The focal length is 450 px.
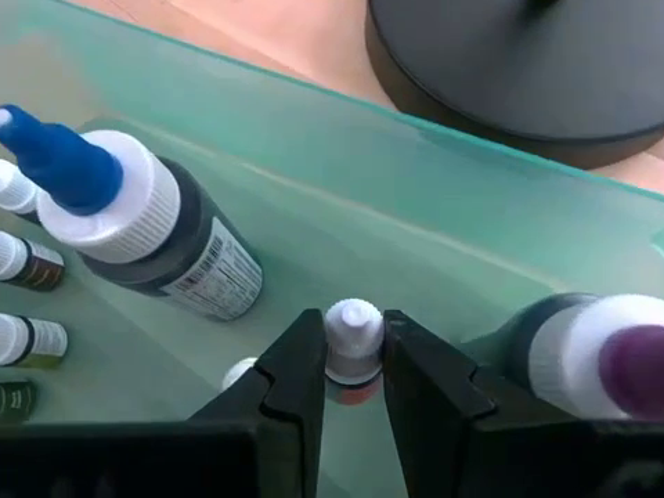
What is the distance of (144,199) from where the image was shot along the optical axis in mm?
92

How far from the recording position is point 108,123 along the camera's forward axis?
20.7 centimetres

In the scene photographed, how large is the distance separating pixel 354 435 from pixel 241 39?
0.605 feet

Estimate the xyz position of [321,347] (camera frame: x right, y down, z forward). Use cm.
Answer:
(-0.2, 1.9, 8.5)

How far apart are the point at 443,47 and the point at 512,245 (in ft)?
0.27

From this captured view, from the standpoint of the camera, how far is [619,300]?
8.0cm

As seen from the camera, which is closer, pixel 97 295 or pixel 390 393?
pixel 390 393

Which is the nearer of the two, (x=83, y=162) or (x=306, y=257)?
(x=83, y=162)

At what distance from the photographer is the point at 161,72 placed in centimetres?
21.3

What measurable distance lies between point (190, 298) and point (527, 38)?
0.16 m

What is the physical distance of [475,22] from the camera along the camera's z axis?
0.589ft

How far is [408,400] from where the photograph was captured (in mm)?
81

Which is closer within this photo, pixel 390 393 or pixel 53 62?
pixel 390 393

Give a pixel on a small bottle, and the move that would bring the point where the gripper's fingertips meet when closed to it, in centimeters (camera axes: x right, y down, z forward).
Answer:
(350, 332), offset (-0.2, -0.1, -1.2)

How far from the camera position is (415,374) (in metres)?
0.08

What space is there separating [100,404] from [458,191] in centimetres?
16.6

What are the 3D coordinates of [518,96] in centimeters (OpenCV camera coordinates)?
(6.9, -5.6, 16.9)

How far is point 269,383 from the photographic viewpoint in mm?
68
